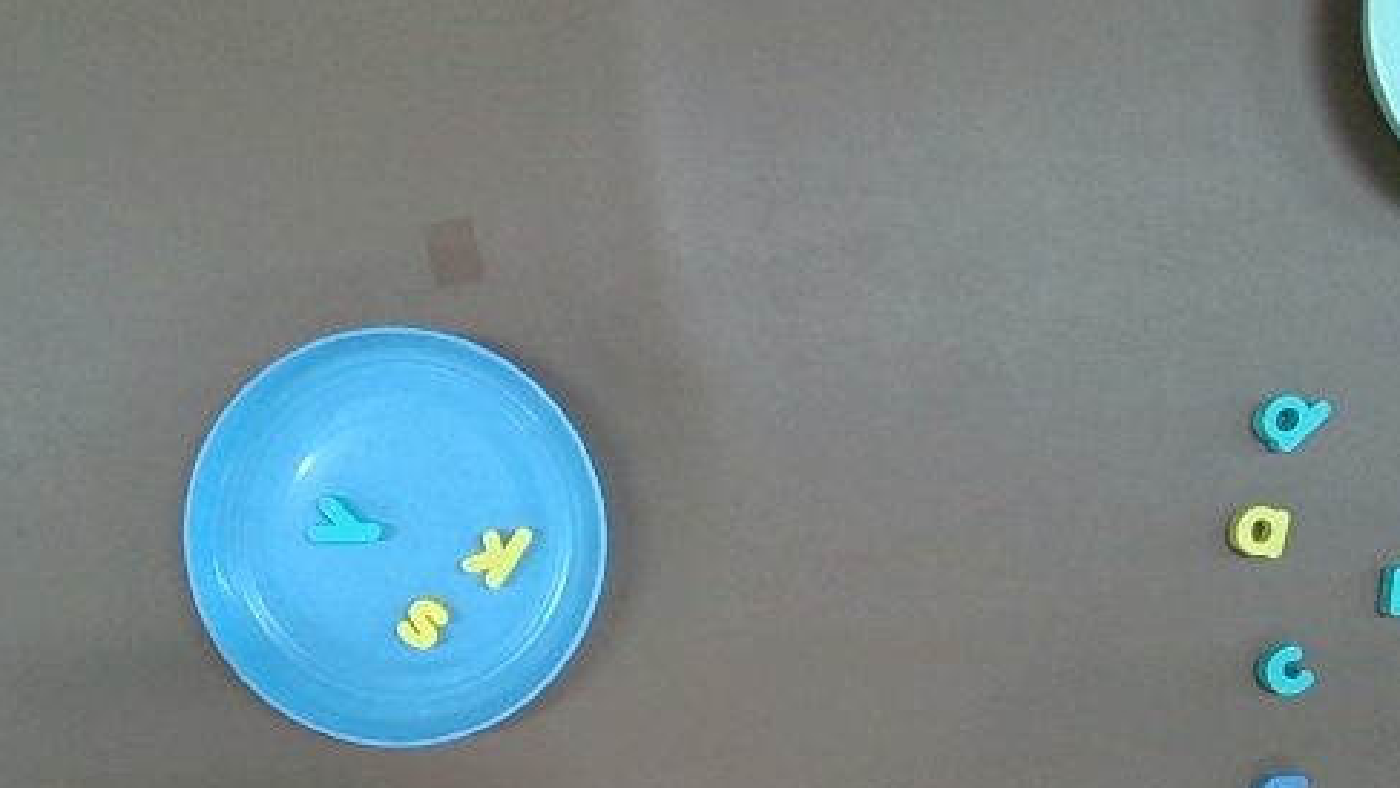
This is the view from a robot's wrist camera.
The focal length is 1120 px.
width of the blue plate seen at <352, 481> in scene - 7.8 in
the blue plate seen at <352, 481> depth - 21.2 in
